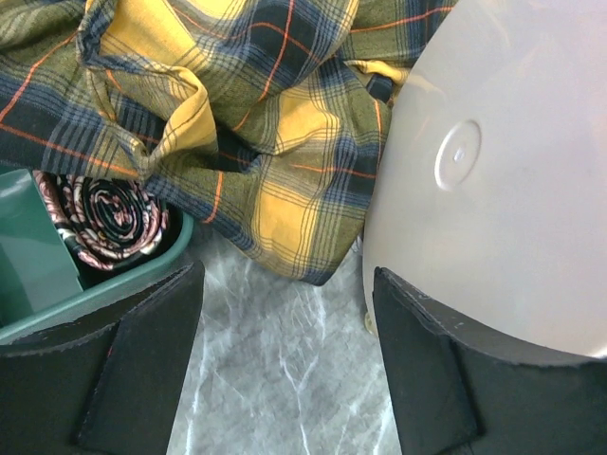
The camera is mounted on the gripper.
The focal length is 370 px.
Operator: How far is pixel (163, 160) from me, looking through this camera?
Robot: Roughly 17.3 cm from the viewpoint.
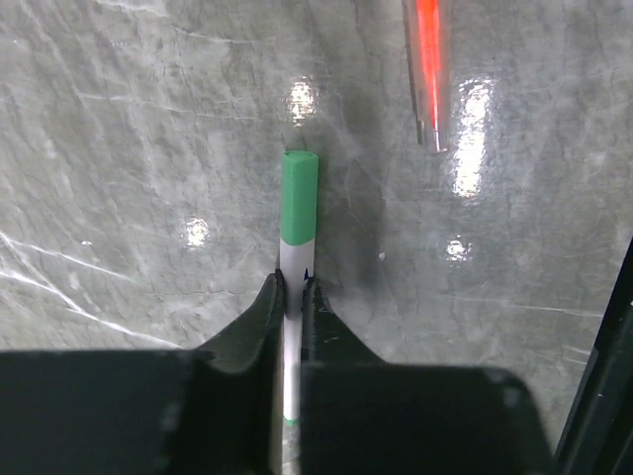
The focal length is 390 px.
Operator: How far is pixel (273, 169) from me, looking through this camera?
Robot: Roughly 13.5 cm from the viewpoint.
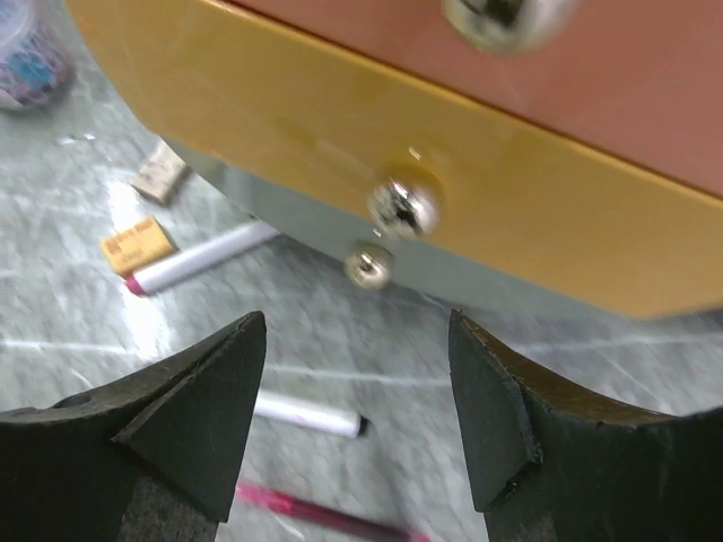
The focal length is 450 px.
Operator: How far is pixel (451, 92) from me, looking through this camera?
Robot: Roughly 10.3 cm from the viewpoint.
